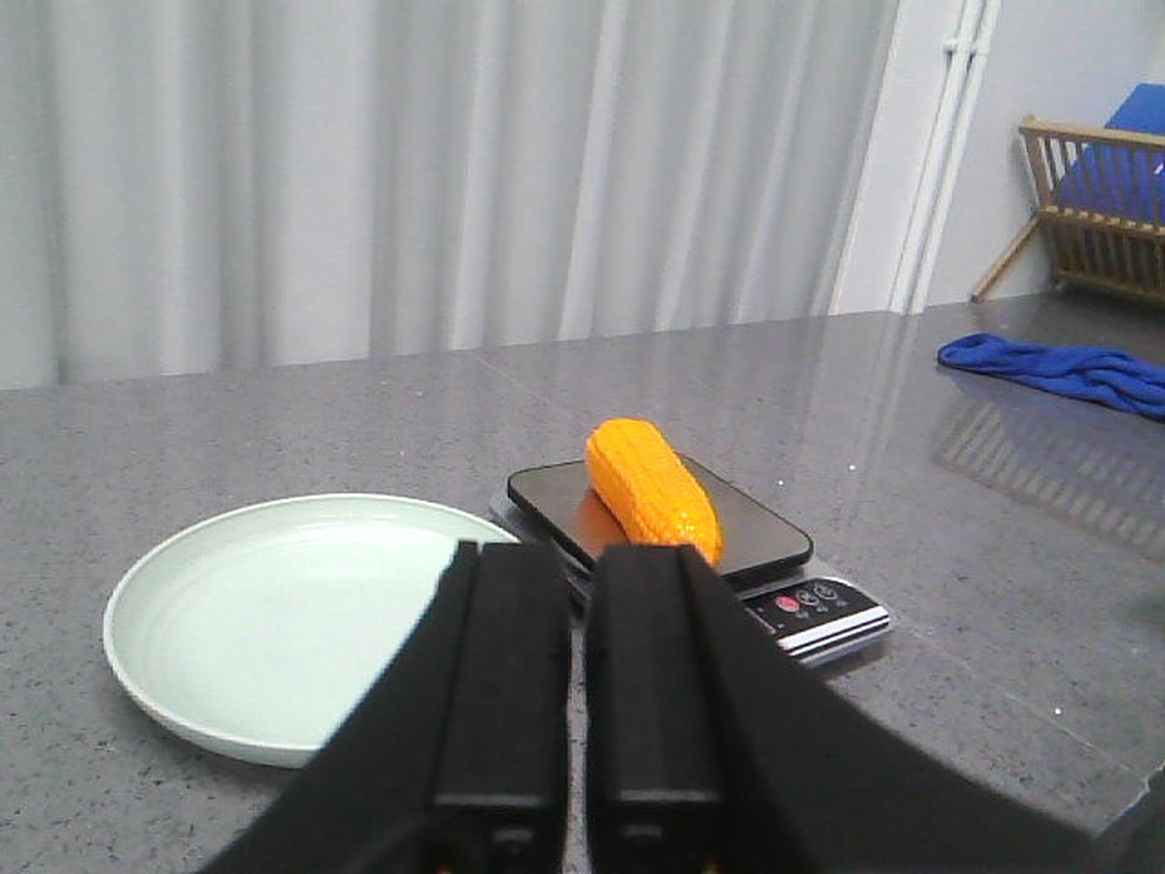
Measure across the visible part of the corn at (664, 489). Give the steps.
Physical size ≈ 4.5 cm
Edges: (619, 521), (689, 472)
Size in pixels = √((689 - 619)² + (521 - 472)²) = 85 px
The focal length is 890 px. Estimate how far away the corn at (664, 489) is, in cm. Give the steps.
Distance from the camera = focal length × physical size / size in pixels = 890 × 4.5 / 85 = 47.1 cm
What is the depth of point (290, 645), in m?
0.406
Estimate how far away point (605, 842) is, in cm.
7.7
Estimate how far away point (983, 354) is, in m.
1.012
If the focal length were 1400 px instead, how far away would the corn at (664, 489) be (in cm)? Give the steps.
Distance from the camera = focal length × physical size / size in pixels = 1400 × 4.5 / 85 = 74.1 cm
